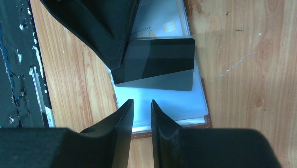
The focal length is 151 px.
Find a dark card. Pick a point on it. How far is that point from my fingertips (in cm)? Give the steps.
Where the fingertips would meet: pixel (141, 103), depth ≈ 14.9 cm
Dark card: pixel (157, 63), depth ≈ 14.8 cm
Forward = object depth - fingertip depth = 14.8 - 14.9 = -0.1 cm
Right of the fingertips ≈ 1.6 cm
Down from the fingertips ≈ -3.9 cm
Total distance = sqrt(forward^2 + right^2 + down^2) = sqrt((-0.1)^2 + 1.6^2 + (-3.9)^2) = 4.2 cm
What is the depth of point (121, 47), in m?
0.133
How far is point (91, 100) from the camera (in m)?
0.198
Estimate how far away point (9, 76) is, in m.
0.227
